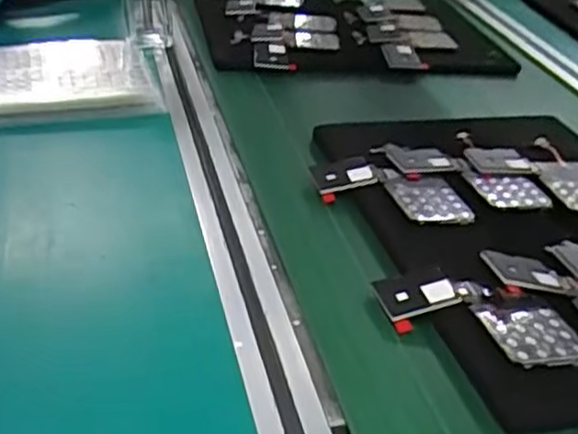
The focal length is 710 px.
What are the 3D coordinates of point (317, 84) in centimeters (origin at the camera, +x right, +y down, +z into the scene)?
(3.1, -14.7, 80.4)

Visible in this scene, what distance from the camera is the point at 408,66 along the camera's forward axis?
2.726ft

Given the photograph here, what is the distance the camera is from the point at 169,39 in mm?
805

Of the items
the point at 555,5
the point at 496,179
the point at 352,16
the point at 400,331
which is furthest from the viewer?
the point at 555,5

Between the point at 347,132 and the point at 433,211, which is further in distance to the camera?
the point at 347,132

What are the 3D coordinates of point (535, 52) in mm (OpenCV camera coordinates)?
(276, -184, 842)

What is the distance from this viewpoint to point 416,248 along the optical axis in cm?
50.2

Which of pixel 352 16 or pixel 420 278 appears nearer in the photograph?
pixel 420 278

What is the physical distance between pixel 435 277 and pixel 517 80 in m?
0.43

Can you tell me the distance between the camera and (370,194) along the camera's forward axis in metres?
0.57

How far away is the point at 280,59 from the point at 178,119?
7.36 inches

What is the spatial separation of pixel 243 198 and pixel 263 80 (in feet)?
0.82

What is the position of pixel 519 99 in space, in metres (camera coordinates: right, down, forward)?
(0.253, -0.128, 0.820)

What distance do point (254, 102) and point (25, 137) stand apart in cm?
26.6

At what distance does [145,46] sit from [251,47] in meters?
0.13

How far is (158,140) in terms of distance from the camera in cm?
64.2

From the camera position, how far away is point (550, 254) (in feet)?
1.69

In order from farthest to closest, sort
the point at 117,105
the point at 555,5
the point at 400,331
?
the point at 555,5, the point at 117,105, the point at 400,331

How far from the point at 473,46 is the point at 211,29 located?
0.30 metres

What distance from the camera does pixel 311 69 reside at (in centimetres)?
80.0

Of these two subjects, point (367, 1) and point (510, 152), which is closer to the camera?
point (510, 152)

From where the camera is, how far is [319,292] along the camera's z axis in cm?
51.8

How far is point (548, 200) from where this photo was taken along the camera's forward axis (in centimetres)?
58.2
